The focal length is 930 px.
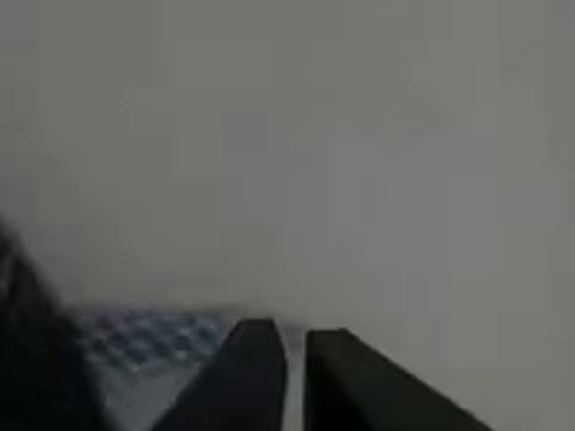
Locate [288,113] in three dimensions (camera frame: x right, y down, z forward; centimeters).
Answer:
(0.0, -2.2, 20.2)

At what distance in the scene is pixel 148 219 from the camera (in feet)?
0.64

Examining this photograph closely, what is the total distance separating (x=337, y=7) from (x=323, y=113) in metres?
0.03

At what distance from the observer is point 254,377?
0.09 metres

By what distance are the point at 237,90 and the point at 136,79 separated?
2.3 cm

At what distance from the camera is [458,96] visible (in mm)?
201

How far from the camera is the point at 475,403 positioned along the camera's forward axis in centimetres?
17.7

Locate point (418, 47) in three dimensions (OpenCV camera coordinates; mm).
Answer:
(28, -37, 206)

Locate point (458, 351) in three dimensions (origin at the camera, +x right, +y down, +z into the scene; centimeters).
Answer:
(3.2, 2.6, 18.0)

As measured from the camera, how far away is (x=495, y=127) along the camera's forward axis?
19.8cm

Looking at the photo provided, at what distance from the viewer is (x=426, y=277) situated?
0.611ft

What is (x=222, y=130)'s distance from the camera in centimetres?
20.1

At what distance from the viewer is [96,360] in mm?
182

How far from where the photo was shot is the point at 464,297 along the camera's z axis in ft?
0.60

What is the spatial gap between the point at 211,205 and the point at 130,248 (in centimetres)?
1.9

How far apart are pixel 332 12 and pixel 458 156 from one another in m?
0.04

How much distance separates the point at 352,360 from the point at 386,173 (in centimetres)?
10.5
